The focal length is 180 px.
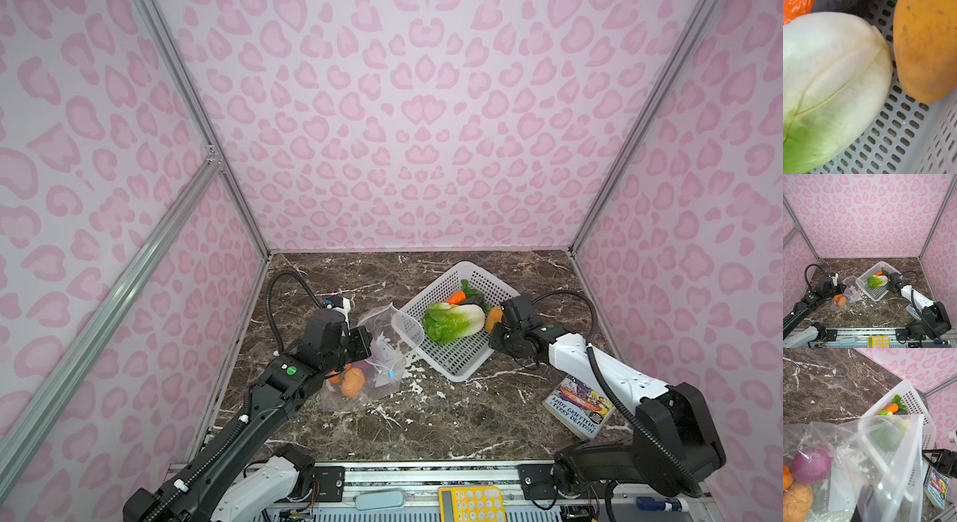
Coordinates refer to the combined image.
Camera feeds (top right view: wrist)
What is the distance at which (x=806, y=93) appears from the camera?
110mm

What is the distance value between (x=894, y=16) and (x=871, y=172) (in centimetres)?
13.8

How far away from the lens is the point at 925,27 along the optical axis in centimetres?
10.9

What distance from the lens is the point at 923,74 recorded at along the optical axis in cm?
11.5

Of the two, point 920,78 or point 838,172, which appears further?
point 838,172

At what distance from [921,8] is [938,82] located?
0.05m

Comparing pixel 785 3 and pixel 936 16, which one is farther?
pixel 785 3

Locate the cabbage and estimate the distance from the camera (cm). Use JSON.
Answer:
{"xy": [785, 100], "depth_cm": 11.2}

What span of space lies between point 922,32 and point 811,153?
3.91 inches

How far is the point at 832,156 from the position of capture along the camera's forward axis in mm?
128

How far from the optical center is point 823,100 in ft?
0.37

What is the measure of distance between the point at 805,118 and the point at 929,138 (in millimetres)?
93

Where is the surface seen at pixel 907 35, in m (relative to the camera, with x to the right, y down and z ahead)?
(0.025, -0.031, 0.116)

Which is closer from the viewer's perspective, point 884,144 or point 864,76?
point 864,76

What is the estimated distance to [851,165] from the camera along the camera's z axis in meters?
0.19

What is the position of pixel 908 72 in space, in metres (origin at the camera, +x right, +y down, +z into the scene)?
(0.027, -0.009, 0.120)

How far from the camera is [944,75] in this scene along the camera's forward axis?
0.11m

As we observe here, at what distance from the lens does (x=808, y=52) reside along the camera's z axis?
0.382ft
